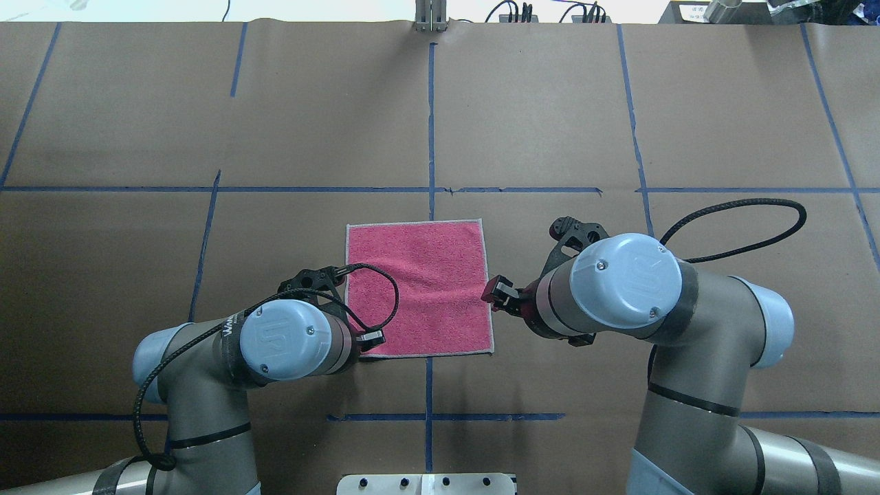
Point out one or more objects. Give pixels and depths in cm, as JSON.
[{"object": "pink towel with white hem", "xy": [420, 282], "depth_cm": 82.9}, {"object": "grey aluminium post", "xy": [430, 15], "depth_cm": 98.9}, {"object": "horizontal blue tape strip", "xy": [3, 188], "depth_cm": 89.0}]
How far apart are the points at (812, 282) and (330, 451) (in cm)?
86.3
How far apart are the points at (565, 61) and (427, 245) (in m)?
0.508
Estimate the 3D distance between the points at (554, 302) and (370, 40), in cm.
78.8
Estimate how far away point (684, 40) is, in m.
1.028
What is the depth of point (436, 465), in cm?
73.3
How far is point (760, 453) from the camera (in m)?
0.404
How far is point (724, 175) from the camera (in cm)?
91.2
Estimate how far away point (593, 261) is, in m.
0.388
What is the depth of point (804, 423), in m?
0.761
